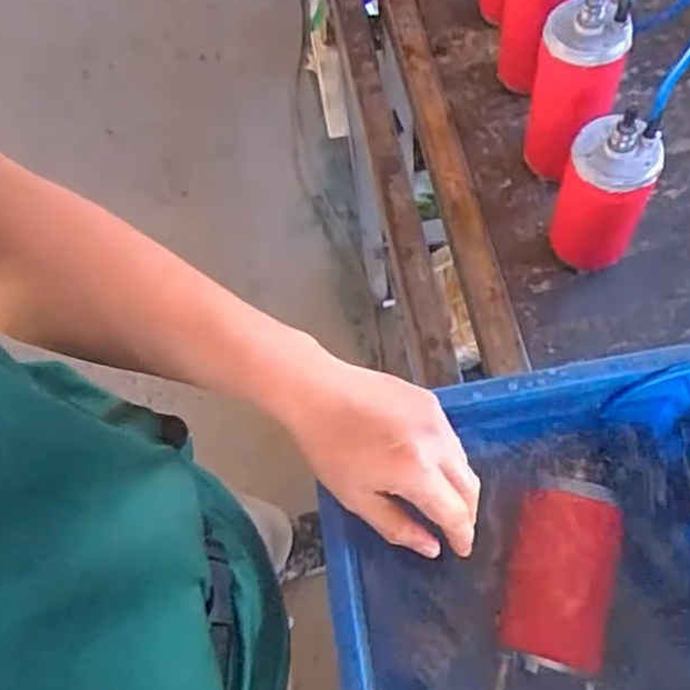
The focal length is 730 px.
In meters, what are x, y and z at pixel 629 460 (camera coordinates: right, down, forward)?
(0.217, 0.088, 0.544)

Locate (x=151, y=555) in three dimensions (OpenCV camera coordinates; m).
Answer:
(-0.095, 0.104, 0.367)

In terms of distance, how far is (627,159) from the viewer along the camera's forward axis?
1.962 ft

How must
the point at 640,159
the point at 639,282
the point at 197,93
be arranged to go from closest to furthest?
the point at 640,159 < the point at 639,282 < the point at 197,93

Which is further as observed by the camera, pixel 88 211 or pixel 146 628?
pixel 88 211

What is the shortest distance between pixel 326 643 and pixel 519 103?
968 mm

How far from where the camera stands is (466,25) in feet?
2.837

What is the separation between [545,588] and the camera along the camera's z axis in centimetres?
51.4

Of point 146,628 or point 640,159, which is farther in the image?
point 640,159

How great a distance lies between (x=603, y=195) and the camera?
60.6 cm

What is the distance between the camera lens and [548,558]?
0.523 meters

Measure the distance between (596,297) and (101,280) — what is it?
1.554 ft

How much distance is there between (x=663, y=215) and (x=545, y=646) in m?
0.455

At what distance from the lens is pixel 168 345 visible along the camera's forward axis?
44.2 centimetres

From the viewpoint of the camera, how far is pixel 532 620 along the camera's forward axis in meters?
0.507

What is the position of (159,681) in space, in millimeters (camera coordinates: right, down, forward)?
(-88, 161, 352)

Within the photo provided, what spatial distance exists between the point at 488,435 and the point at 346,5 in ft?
1.915

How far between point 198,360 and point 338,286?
1.216m

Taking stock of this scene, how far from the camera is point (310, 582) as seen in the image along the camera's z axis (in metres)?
1.338

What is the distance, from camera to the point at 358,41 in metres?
0.877

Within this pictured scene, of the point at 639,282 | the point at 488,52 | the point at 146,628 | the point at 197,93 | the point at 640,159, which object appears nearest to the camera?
the point at 146,628

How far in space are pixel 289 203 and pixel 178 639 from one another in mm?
1453

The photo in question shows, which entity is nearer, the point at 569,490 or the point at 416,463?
the point at 416,463
